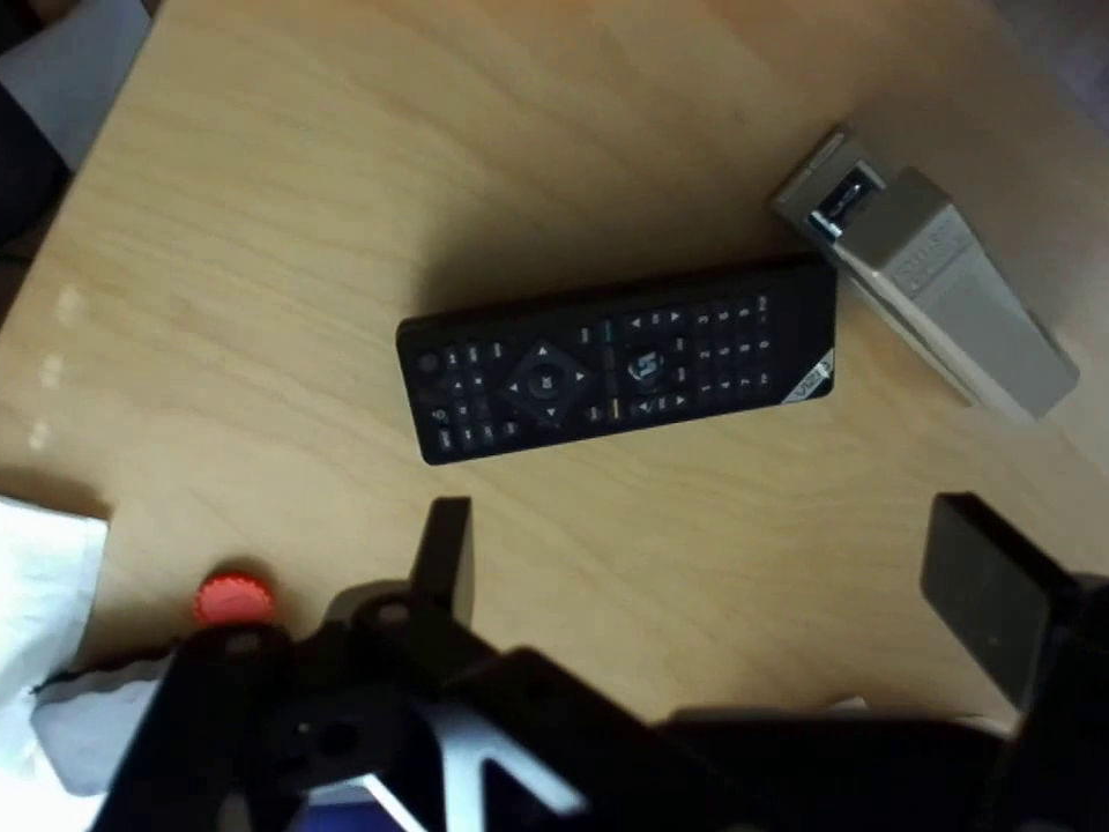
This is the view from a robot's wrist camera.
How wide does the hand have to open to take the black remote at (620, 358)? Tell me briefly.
Approximately 2.1 inches.
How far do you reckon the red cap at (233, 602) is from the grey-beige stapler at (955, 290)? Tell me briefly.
Approximately 11.9 inches.
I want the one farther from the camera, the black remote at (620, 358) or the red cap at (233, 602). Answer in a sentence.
The red cap is deeper.
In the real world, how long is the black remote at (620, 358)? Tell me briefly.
Roughly 6.1 inches at its longest.
